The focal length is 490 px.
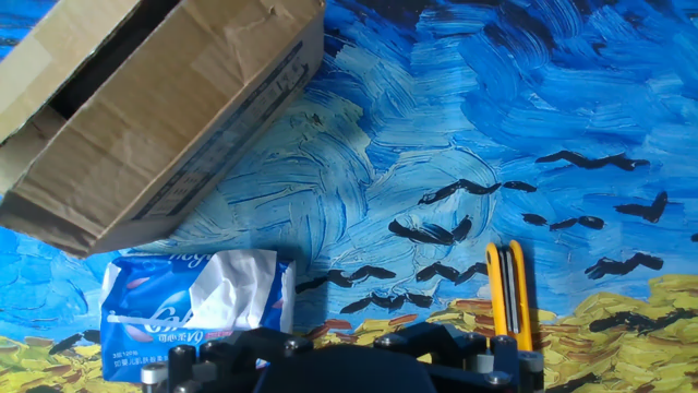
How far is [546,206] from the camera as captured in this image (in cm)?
42.2

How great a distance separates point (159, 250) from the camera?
1.361 feet

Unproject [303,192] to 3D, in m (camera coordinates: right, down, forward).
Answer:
(-0.041, 0.000, 0.419)

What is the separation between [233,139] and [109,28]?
0.11 m

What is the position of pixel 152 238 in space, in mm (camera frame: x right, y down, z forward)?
(-153, 35, 380)

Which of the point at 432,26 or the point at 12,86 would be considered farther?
the point at 432,26

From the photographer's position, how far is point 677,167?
424 mm

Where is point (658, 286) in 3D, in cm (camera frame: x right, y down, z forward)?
(26.2, 8.1, 42.4)

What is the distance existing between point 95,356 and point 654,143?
0.51m

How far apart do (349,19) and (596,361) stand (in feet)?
1.18

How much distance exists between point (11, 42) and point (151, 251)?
21.1cm

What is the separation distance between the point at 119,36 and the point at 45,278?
0.25 metres

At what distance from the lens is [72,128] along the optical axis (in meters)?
0.25

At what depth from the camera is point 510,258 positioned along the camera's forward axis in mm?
410

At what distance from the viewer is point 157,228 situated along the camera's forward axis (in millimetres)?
365

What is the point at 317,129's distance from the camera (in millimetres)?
420

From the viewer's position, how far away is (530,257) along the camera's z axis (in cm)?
42.2

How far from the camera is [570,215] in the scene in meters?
0.42

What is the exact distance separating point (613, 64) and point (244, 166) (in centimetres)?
32.6

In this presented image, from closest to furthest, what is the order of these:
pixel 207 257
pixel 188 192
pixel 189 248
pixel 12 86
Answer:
1. pixel 12 86
2. pixel 188 192
3. pixel 207 257
4. pixel 189 248

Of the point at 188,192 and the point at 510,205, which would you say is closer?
the point at 188,192

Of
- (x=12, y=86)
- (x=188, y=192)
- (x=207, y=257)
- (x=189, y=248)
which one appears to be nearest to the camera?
(x=12, y=86)

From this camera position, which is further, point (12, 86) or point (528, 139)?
point (528, 139)
